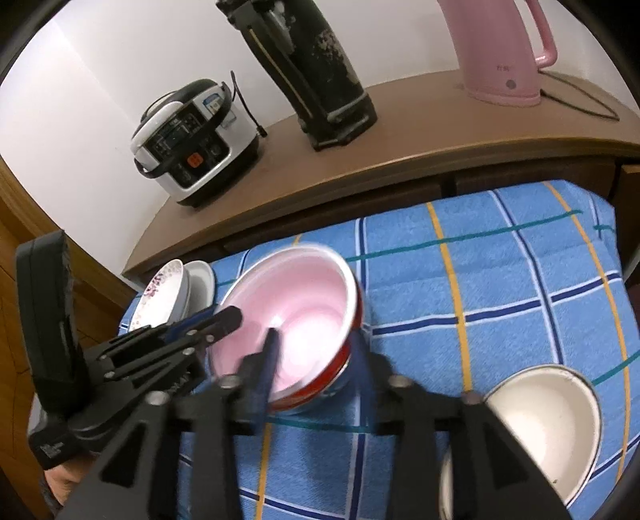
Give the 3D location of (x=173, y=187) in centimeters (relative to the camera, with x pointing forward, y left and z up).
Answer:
(36.2, 24.5, 15.1)

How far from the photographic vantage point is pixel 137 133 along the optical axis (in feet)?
0.898

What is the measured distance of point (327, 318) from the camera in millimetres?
185

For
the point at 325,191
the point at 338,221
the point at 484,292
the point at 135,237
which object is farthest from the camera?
the point at 135,237

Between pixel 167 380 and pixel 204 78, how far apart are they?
0.693m

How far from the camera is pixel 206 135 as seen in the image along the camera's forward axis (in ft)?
1.032

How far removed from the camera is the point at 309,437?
16.1 centimetres

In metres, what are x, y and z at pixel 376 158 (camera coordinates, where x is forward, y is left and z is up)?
(0.244, -0.070, 0.127)

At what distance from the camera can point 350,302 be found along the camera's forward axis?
5.31 inches

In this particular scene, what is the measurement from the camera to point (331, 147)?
0.307 m

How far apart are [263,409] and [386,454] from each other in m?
0.123

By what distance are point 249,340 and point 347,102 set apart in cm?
30.6

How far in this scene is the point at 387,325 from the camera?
18.6 centimetres

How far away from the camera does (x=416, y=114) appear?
27.3cm

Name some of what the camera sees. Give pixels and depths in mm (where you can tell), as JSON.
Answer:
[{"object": "cloth", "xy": [501, 288], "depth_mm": 152}, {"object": "plates", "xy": [175, 291]}, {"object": "white enamel bowl", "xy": [544, 415]}]

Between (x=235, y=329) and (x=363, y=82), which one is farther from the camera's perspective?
(x=363, y=82)

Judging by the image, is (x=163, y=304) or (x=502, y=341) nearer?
(x=502, y=341)

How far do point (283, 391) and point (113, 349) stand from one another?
12.5 cm
